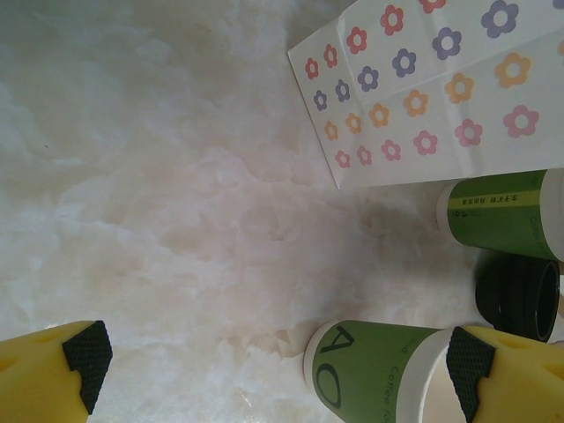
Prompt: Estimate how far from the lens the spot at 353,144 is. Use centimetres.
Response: 24.1

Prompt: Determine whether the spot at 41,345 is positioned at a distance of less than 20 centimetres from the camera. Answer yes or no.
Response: Yes

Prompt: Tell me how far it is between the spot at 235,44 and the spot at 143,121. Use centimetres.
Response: 8.6

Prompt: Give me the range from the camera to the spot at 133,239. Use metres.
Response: 0.202

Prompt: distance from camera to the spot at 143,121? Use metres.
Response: 0.207

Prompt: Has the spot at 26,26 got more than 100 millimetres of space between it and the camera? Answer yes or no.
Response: Yes

